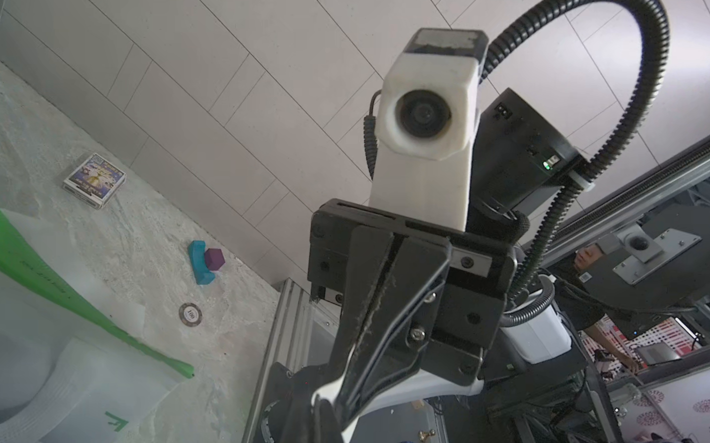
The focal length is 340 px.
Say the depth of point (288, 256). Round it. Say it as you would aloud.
Seventy-four centimetres.

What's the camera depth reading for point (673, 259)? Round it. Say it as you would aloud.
Fifty-nine centimetres.

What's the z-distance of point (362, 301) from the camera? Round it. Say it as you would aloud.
Fourteen centimetres.

